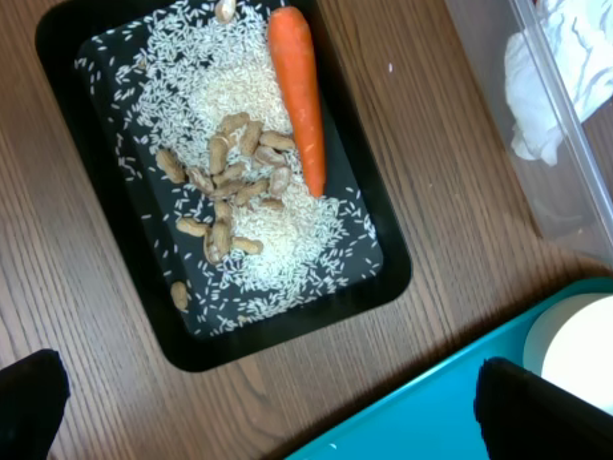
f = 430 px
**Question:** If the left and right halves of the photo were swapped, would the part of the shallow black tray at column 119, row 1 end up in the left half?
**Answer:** No.

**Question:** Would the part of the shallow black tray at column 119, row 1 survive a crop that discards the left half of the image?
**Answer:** No.

